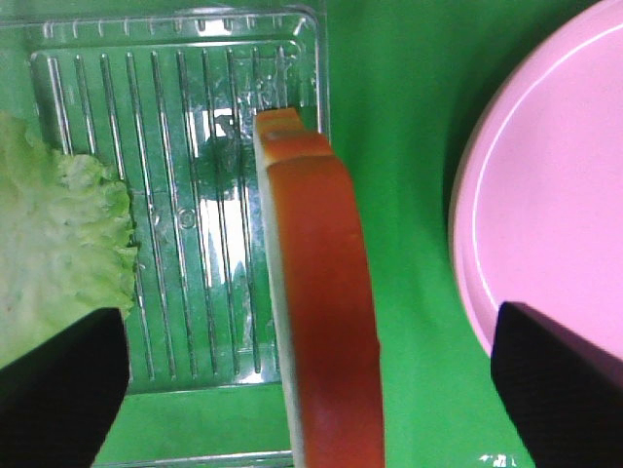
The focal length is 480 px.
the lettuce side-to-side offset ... left 109 millimetres
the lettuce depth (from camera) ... 222 millimetres
